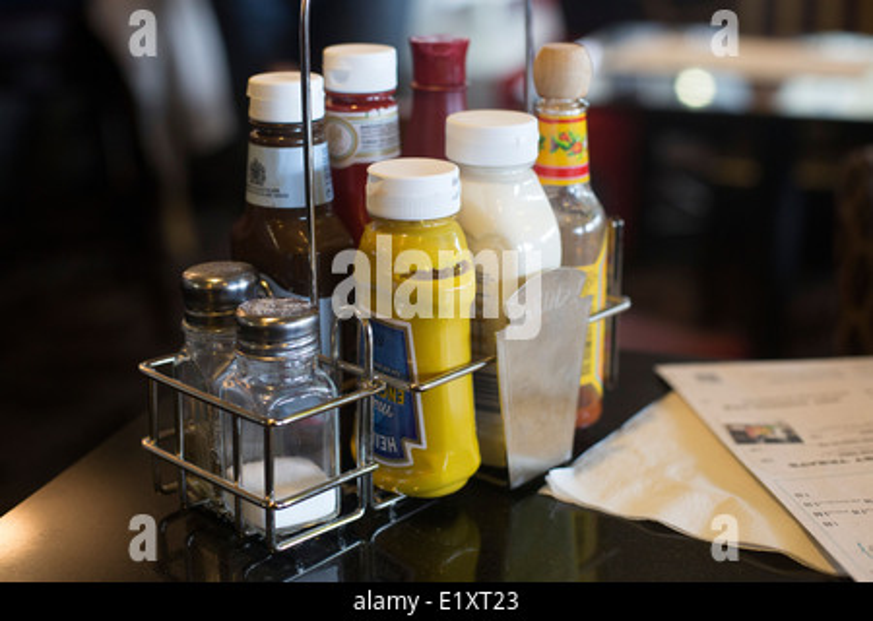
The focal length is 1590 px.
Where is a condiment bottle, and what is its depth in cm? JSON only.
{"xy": [573, 195], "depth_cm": 79.1}
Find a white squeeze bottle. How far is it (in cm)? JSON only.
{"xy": [501, 235], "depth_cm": 73.8}
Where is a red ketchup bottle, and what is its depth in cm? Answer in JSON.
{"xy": [359, 121], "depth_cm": 75.7}
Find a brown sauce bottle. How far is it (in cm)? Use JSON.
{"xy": [288, 195], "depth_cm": 73.7}
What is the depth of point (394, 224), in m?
0.70
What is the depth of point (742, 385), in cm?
87.6
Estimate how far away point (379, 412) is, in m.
0.73
